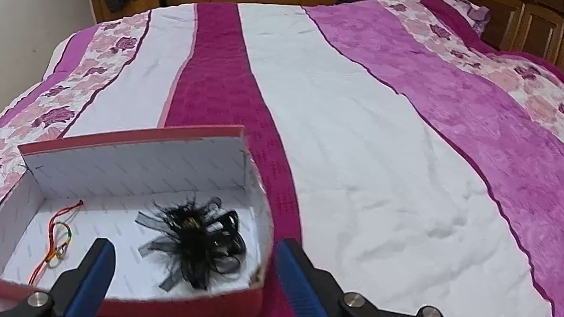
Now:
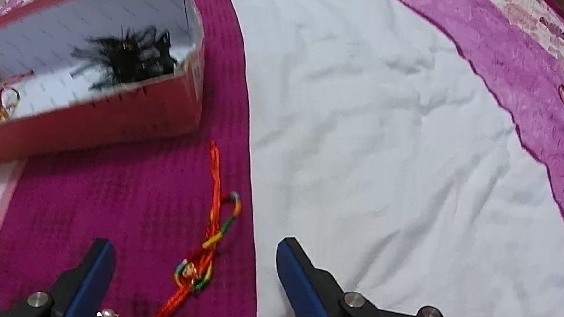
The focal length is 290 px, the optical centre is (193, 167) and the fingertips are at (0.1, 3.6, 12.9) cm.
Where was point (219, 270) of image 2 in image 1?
out of view
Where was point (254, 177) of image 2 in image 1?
out of view
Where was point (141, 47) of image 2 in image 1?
[206, 223]
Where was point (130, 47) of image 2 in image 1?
[197, 225]
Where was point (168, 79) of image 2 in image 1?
[243, 289]
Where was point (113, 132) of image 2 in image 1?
out of view
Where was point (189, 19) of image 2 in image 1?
[248, 180]
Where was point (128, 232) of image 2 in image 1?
out of view
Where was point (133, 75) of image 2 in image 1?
[202, 260]
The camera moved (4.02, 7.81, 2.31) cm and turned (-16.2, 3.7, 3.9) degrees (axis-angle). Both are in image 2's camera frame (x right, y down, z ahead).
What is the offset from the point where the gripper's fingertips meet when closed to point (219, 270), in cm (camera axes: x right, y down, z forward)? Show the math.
Match in image 1: out of view, so can't triangulate
Depth by eye ≈ 13.7 cm
Right of the camera ≈ 1.3 cm
Down from the camera ≈ 5.1 cm
Offset = (right, down, depth) - fingertips = (1.3, 5.1, 13.7) - (0.1, 3.6, 12.9) = (1.2, 1.5, 0.8) cm
Between the fingers? maybe
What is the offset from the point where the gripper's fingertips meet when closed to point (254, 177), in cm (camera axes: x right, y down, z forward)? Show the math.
Match in image 1: out of view, so can't triangulate
Depth by eye ≈ 16.5 cm
Right of the camera = (x - centre x) × depth / focal length = (254 - 193) × 16.5 / 290 = 3.5 cm
Down from the camera = (y - centre y) × depth / focal length = (177 - 167) × 16.5 / 290 = 0.6 cm
Offset = (right, down, depth) - fingertips = (3.5, 0.6, 16.5) - (0.1, 3.6, 12.9) = (3.4, -3.0, 3.6) cm
Between the fingers? no
